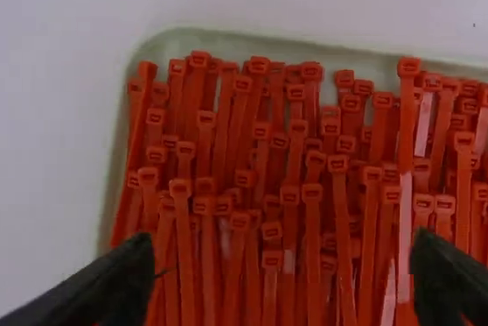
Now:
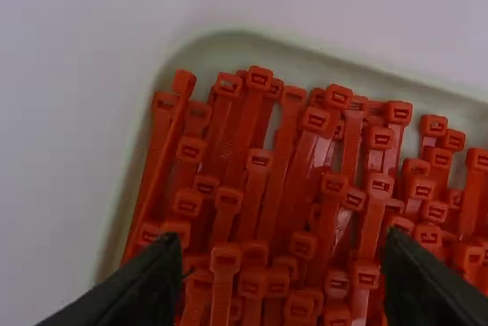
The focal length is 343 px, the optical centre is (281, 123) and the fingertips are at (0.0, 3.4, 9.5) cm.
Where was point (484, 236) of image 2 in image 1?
[388, 160]
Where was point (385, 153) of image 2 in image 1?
[304, 103]
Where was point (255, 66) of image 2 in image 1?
[195, 50]
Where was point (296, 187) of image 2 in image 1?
[236, 136]
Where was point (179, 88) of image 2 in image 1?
[143, 75]
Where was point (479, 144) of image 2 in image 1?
[387, 88]
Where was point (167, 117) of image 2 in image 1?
[138, 96]
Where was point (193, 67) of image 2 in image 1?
[154, 57]
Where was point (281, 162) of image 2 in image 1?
[223, 118]
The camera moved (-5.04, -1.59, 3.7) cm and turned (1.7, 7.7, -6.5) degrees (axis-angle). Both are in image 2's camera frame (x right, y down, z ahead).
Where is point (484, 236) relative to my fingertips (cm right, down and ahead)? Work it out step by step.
Same point in image 1: (388, 160)
Lens distortion: small
Without the rotation = (388, 160) rotated by (-1.7, -7.7, 6.5) degrees = (334, 178)
Shift in x = 334 − 484 = -150 px
Pixels from centre = 334 − 281 = 53 px
Depth = (focal length × move right − pixels from centre × move ahead) ÷ shift = (343 × (-5.04) − 53 × 3.7) ÷ (-150) = (-1728.72 − 196.1) ÷ (-150) = -1924.82 ÷ (-150) = 12.8 cm
Right of the camera ≈ 7.7 cm
Down from the camera ≈ 4.3 cm
From the fingertips = (right, down, depth) − fingertips = (7.7, 4.3, 12.8) − (0.0, 3.4, 9.5) = (7.7, 0.9, 3.3) cm
Between the fingers? no
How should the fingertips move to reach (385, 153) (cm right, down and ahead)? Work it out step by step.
Same point in image 1: (304, 103)
Lens distortion: small
Without the rotation = (304, 103) rotated by (-1.7, -7.7, 6.5) degrees = (259, 113)
Shift in x = 259 − 385 = -126 px
Pixels from centre = 259 − 281 = -22 px
Depth = (focal length × move right − pixels from centre × move ahead) ÷ shift = (343 × (-5.04) − (-22) × 3.7) ÷ (-126) = (-1728.72 − (-81.4)) ÷ (-126) = -1647.32 ÷ (-126) = 13.1 cm
Right of the camera = (x − centre x) × depth ÷ focal length = (385 − 281) × 13.1 ÷ 343 = 4.0 cm
Down from the camera = (y − centre y) × depth ÷ focal length = (153 − 123) × 13.1 ÷ 343 = 1.1 cm
From the fingertips = (right, down, depth) − fingertips = (4.0, 1.1, 13.1) − (0.0, 3.4, 9.5) = (4.0, -2.3, 3.6) cm
Between the fingers? no
